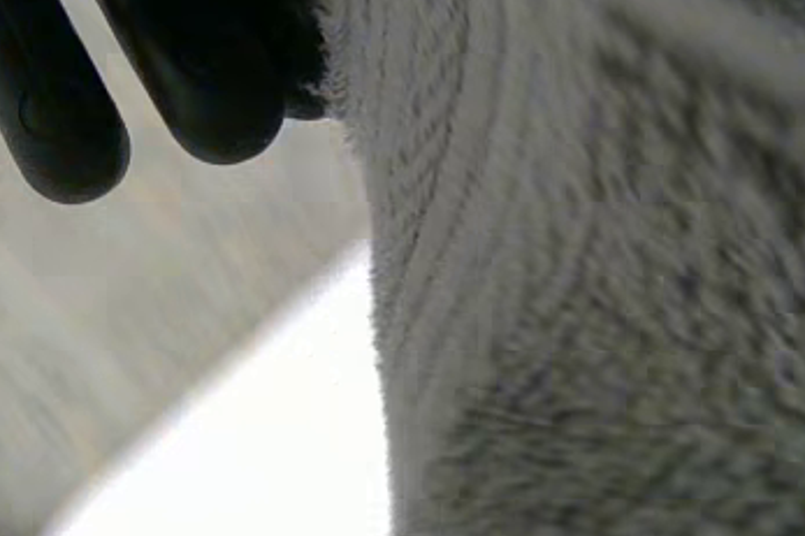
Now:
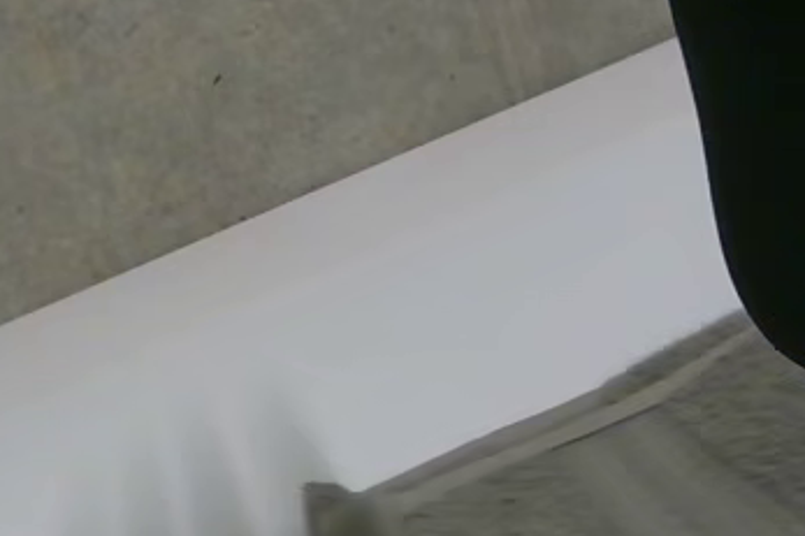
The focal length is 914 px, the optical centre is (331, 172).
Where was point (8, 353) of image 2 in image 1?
[197, 441]
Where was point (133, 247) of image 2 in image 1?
[264, 307]
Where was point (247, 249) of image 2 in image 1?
[366, 288]
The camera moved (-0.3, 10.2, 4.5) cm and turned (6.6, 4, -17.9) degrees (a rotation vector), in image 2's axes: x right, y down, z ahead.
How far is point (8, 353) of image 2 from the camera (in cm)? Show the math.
Match in image 1: (197, 441)
Lens distortion: small
Without the rotation = (197, 441) rotated by (-6.6, -4, 17.9) degrees = (28, 495)
Disparity in y = 495 - 353 = 142 px
Pixels from centre = 495 - 172 = 323 px
Depth = (focal length * move down - pixels from centre * move ahead) / disparity = (914 * 10.2 - 323 * 4.5) / 142 = (9322.8 - 1453.5) / 142 = 7869.3 / 142 = 55.4 cm
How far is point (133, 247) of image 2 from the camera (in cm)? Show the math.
Match in image 1: (264, 307)
Lens distortion: small
Without the rotation = (264, 307) rotated by (-6.6, -4, 17.9) degrees = (142, 379)
Disparity in y = 379 - 247 = 132 px
Pixels from centre = 379 - 172 = 207 px
Depth = (focal length * move down - pixels from centre * move ahead) / disparity = (914 * 10.2 - 207 * 4.5) / 132 = (9322.8 - 931.5) / 132 = 8391.3 / 132 = 63.6 cm
